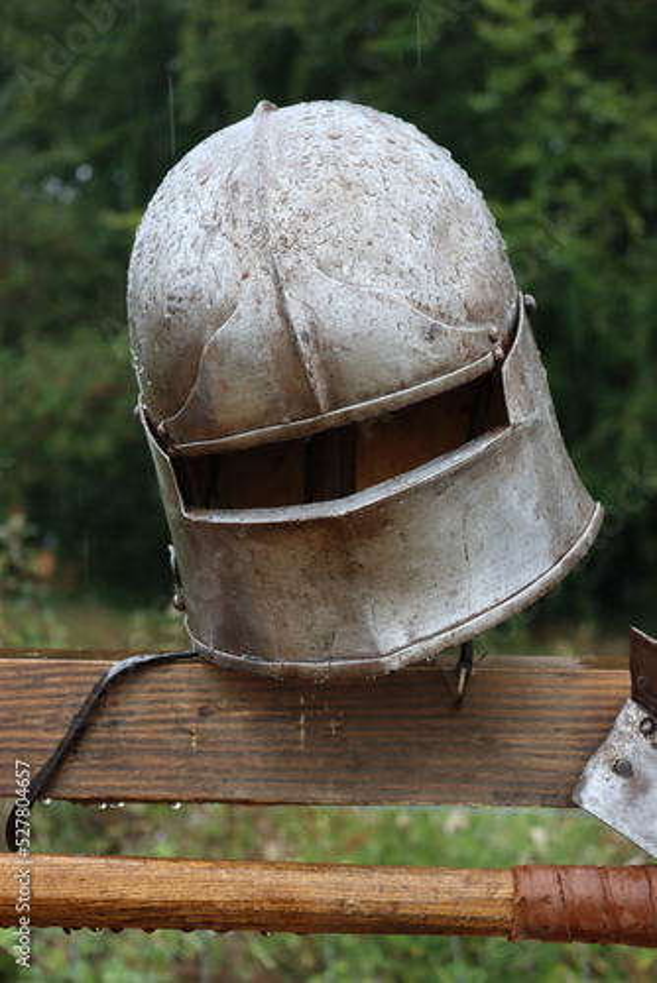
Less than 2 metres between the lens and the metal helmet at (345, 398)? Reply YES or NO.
YES.
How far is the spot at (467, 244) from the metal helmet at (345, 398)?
0.11 metres.
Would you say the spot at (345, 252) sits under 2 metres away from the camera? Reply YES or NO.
YES.
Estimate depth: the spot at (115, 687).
0.91 metres.
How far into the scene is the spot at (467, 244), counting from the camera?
0.88 metres.
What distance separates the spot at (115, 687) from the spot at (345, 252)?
0.27 metres.
